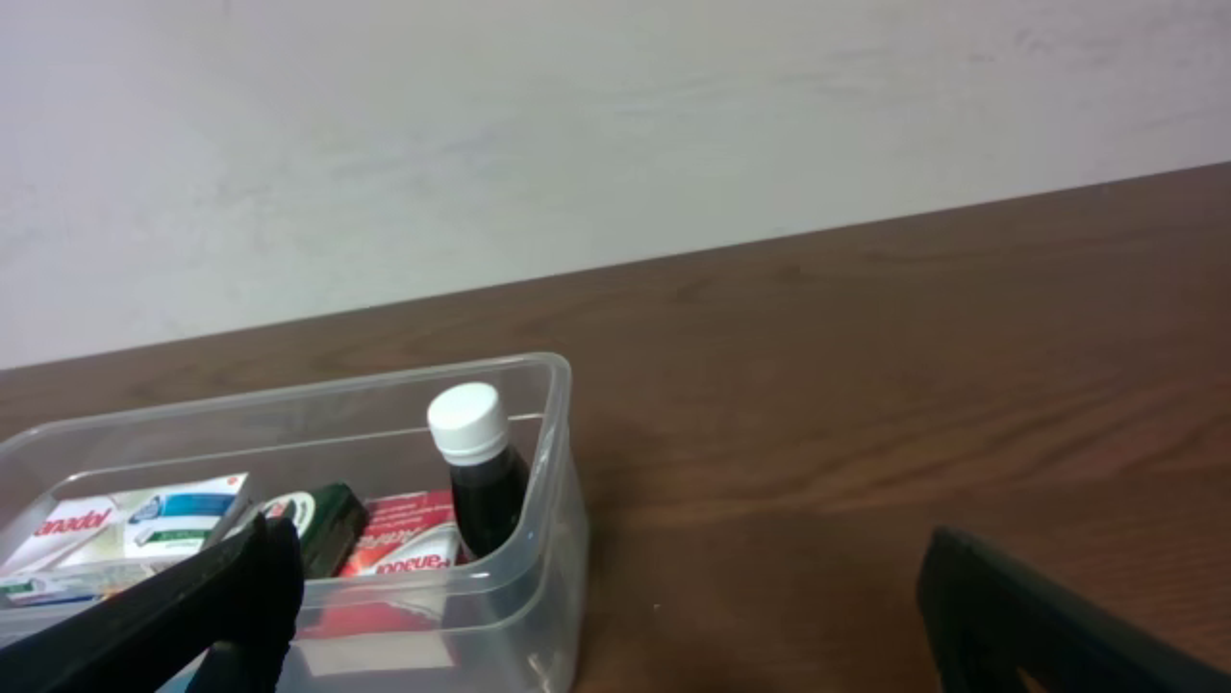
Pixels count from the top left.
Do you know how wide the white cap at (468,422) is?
28 millimetres, roughly.

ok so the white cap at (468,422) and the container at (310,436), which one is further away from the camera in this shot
It would be the container.

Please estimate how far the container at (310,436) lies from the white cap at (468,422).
Looks like 138 millimetres.

